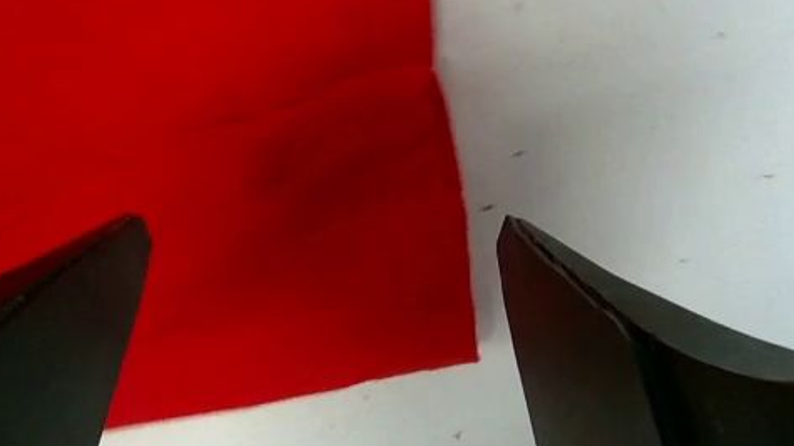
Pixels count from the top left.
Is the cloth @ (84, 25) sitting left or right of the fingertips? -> left
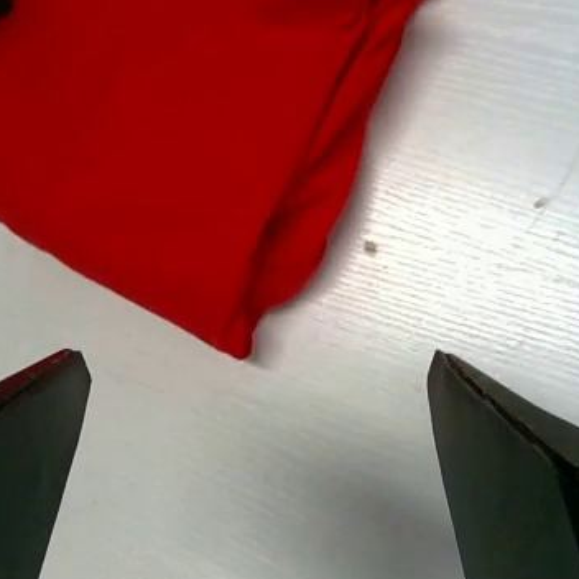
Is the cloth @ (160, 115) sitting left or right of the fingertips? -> left
